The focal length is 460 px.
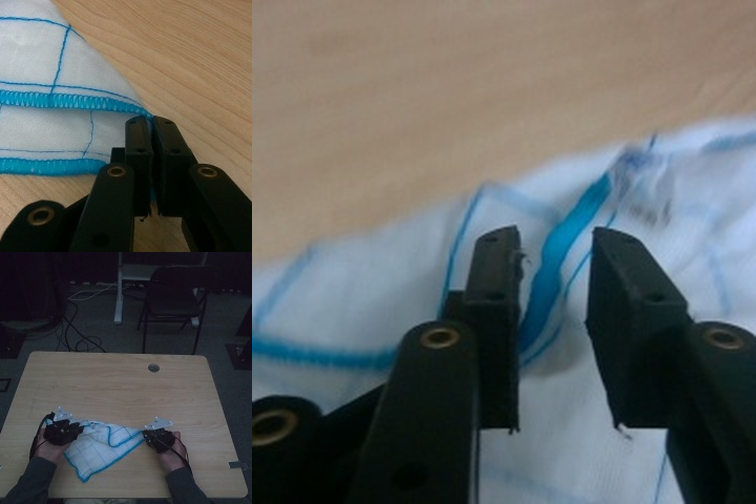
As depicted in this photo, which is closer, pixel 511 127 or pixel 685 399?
pixel 685 399

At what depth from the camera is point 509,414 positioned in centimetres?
8.2

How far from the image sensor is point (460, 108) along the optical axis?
0.20m

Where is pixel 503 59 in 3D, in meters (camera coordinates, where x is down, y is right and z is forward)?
(-0.093, 0.000, 0.220)

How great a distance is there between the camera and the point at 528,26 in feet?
0.77

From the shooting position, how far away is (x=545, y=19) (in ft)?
0.78

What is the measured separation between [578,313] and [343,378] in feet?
0.26

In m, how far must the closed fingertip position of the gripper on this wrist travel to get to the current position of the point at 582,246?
0.06

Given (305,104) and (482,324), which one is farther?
(305,104)

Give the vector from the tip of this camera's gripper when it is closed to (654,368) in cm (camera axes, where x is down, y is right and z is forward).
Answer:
(1.3, 1.3, -3.5)

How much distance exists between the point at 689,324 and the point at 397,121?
15.7 cm

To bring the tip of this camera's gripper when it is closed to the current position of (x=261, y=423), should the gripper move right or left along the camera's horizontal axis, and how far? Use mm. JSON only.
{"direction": "left", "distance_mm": 44}

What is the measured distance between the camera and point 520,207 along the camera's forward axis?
18.0cm

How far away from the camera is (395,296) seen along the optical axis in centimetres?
15.7

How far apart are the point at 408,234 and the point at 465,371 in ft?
0.36

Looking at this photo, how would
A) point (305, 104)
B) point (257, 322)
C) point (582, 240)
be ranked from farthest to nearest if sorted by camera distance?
point (305, 104) → point (582, 240) → point (257, 322)

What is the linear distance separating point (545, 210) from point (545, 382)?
69 mm

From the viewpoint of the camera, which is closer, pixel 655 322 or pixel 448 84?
pixel 655 322

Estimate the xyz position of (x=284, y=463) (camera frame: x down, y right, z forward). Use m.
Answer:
(0.025, -0.025, 0.053)

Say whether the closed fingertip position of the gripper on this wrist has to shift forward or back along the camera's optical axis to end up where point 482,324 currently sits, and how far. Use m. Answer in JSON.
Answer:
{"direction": "back", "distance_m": 0.033}

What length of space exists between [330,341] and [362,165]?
0.237ft

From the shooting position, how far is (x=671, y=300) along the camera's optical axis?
7.6 centimetres

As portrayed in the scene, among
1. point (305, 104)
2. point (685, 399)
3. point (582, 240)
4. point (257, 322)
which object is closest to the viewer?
point (685, 399)

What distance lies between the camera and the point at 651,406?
0.258 ft

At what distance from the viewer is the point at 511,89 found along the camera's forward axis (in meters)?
0.21

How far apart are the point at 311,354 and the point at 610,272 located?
0.10 m

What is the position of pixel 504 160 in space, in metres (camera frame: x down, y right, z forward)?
(-0.038, 0.001, 0.191)
